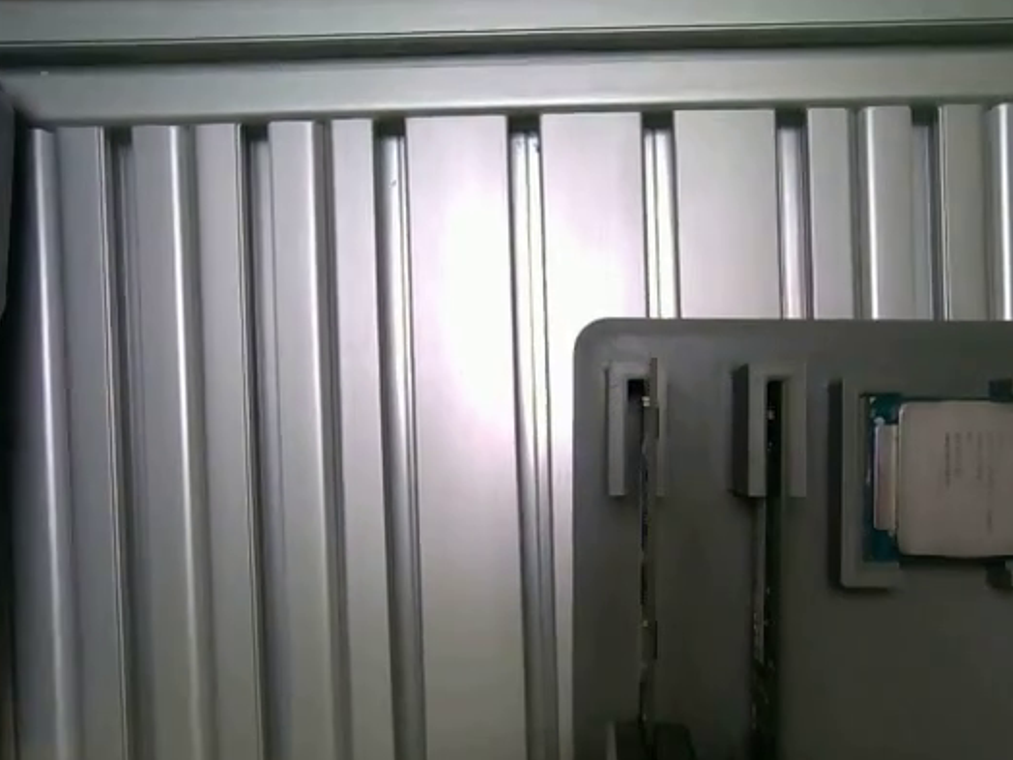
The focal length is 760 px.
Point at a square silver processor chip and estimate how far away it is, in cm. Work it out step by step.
Location: (961, 465)
Opposite edges: (963, 401), (963, 557)
Span in pixels = 557 - 401 = 156 px
Real span ≈ 4.2 cm
Depth = focal length × real span / span in pixels = 760 × 4.2 / 156 = 20.5 cm
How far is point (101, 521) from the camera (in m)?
0.224
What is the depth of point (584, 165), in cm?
22.5
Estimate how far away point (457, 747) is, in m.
0.225
